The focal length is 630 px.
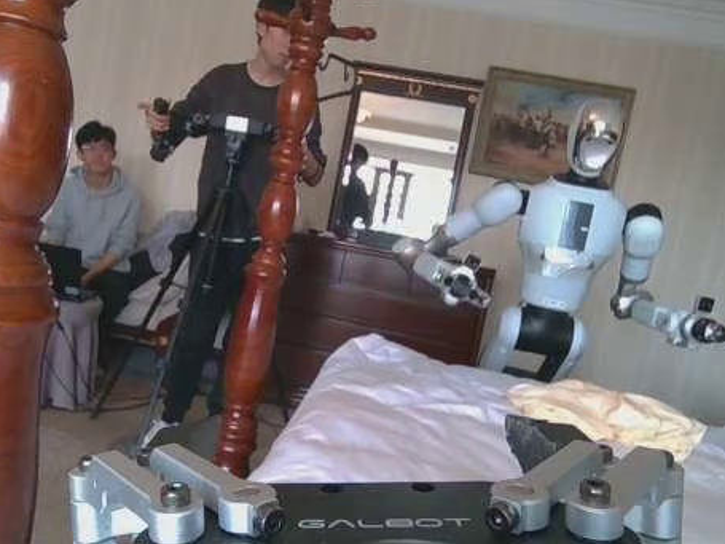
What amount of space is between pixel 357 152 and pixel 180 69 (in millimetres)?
1200

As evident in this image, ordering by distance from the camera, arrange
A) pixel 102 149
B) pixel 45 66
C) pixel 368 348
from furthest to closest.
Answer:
pixel 102 149, pixel 368 348, pixel 45 66

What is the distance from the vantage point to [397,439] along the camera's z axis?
95.2 centimetres

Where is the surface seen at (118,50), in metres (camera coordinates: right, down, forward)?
(-1.493, -1.356, 3.780)

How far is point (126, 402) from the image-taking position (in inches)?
107.69

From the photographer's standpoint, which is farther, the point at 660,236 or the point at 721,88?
the point at 721,88

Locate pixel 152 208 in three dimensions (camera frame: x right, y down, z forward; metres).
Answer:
(-1.295, -0.392, 3.809)

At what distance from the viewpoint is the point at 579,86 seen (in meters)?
3.586

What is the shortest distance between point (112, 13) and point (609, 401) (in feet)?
12.125

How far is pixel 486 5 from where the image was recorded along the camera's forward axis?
11.879 feet

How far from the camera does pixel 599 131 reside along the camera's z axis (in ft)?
5.841

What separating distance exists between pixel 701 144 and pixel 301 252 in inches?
90.42

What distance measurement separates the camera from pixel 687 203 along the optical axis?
358.5 cm

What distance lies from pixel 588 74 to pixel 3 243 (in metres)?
3.676

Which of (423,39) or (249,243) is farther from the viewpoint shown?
(423,39)

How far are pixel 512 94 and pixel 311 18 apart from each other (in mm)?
2558

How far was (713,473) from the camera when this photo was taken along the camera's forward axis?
3.969 ft

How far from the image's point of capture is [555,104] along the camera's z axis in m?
3.598

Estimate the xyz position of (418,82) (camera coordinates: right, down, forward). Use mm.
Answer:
(312, -1071, 3586)

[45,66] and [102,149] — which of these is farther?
[102,149]

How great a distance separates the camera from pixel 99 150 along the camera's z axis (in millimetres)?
3040

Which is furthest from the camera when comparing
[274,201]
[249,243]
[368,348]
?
[249,243]

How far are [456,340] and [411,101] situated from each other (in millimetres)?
1394
